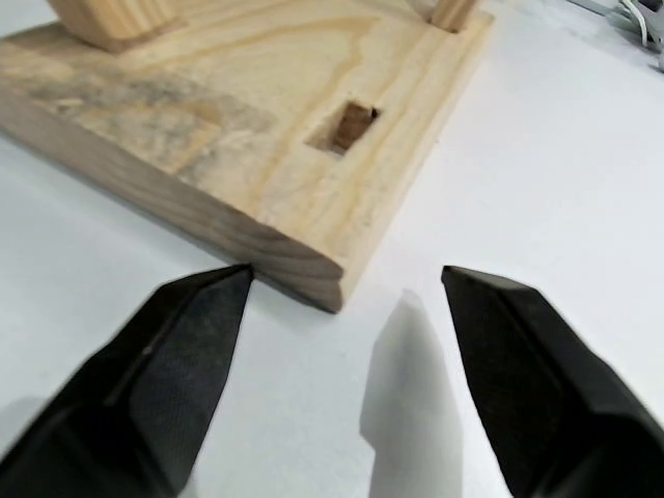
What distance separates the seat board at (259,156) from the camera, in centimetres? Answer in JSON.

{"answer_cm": 9.7}

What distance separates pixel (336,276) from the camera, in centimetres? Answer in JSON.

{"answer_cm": 8.6}

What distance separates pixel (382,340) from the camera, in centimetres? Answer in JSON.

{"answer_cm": 10.1}

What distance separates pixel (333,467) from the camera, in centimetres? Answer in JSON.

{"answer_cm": 8.1}

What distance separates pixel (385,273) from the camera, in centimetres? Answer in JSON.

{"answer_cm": 11.2}

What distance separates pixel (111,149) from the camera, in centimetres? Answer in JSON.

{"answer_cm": 9.7}

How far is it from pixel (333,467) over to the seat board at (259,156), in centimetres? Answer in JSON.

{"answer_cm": 9.0}

